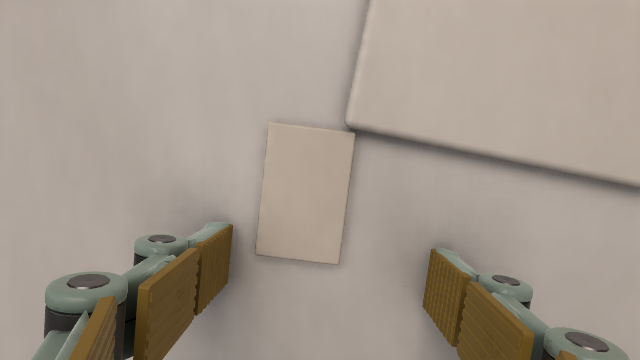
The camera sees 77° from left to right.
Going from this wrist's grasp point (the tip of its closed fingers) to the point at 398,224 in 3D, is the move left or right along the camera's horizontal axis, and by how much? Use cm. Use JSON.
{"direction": "right", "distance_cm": 3.7}

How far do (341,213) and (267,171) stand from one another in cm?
4.4

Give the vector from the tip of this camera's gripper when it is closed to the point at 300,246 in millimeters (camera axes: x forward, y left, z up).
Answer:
(15, 14, 13)

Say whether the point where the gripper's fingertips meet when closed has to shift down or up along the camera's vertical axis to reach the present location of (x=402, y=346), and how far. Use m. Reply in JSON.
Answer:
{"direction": "down", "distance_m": 0.043}

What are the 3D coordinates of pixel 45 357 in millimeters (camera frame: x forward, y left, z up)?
(95, 65, -42)

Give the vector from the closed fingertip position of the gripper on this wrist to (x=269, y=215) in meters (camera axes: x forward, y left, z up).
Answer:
(0.014, 0.030, 0.029)

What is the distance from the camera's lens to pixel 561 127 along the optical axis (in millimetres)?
196

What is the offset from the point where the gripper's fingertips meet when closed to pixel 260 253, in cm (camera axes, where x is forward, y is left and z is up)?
(1.6, 3.5, 0.9)

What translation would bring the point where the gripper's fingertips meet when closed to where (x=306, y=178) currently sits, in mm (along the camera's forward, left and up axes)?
(11, 11, 48)

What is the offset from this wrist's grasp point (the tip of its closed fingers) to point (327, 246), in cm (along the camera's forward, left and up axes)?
(1.5, 0.0, 1.3)

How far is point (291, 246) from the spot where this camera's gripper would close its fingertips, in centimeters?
2.7

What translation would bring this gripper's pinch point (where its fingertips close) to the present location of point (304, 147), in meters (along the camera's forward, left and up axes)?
(0.010, 0.012, 0.064)

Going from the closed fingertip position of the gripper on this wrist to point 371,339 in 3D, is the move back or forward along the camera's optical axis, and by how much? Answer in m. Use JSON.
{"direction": "forward", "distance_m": 0.023}

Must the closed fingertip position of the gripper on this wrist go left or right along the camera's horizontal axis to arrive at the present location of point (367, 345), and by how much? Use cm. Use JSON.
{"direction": "right", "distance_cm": 2.2}

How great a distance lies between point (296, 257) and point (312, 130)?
0.066m

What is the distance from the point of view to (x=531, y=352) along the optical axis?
0.122m

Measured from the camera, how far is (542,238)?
210 millimetres

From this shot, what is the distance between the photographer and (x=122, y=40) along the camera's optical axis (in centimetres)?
20.3

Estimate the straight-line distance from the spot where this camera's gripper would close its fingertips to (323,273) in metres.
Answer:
0.020

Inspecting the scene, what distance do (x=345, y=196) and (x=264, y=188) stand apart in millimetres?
42
